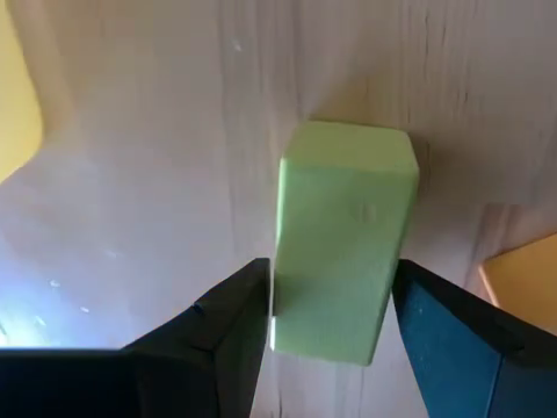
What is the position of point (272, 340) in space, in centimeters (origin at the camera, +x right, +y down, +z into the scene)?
(-0.2, 3.6, 10.3)

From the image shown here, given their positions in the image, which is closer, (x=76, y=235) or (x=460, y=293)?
(x=460, y=293)

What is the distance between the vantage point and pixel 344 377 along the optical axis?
141 mm

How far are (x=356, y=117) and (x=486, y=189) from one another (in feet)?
0.130

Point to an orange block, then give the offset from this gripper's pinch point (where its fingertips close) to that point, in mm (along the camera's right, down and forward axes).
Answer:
(552, 289), offset (53, 1, -17)

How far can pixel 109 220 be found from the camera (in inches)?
4.91

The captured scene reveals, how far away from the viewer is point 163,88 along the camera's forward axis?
0.326ft

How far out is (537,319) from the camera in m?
0.089

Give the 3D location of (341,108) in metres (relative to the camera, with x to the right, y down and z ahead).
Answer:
(0.016, -0.025, 0.093)

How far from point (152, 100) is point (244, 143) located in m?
0.026

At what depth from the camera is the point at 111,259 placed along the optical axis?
133 millimetres

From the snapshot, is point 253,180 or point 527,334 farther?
point 253,180

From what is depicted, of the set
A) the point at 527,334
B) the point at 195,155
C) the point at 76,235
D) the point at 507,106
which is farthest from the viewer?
the point at 76,235

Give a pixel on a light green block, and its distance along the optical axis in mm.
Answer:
(344, 237), 84 mm

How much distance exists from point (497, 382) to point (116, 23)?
0.111 m

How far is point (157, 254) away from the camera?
0.128 metres

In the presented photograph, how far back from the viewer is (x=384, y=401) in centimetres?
14.3

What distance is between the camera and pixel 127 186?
11.7 cm

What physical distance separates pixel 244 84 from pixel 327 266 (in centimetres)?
4.9
